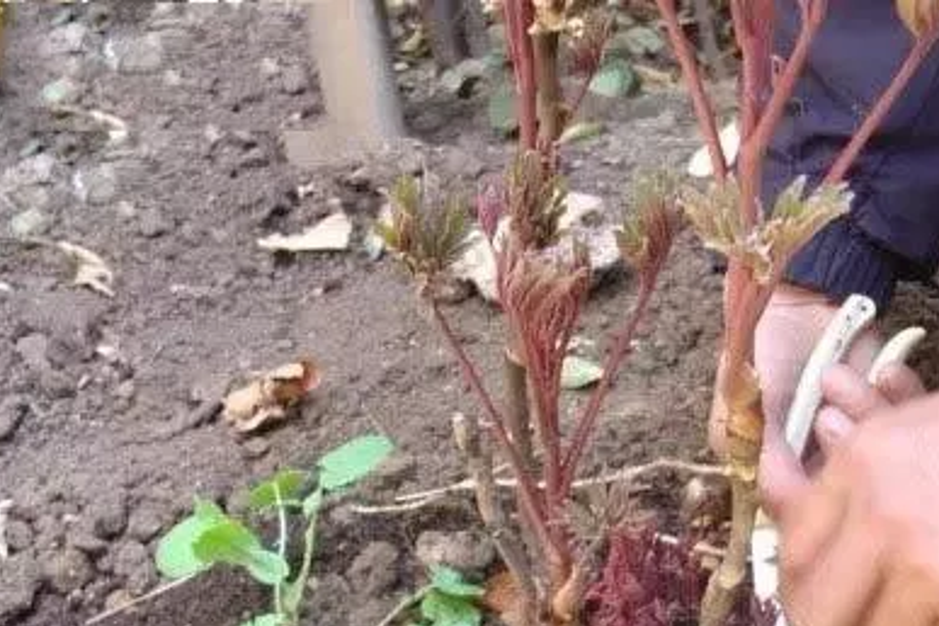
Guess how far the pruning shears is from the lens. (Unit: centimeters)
84.7 cm.
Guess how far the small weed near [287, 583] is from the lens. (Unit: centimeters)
89.9 cm.
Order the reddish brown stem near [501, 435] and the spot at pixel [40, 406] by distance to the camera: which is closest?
The reddish brown stem near [501, 435].
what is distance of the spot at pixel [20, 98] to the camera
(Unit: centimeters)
113.9 cm.
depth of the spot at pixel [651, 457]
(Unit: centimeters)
93.6 cm.
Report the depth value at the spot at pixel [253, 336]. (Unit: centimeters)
100.0 cm.
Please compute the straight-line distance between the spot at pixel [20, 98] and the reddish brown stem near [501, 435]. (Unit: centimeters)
46.7 cm.
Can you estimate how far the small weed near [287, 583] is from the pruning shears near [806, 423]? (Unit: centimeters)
18.1 cm.
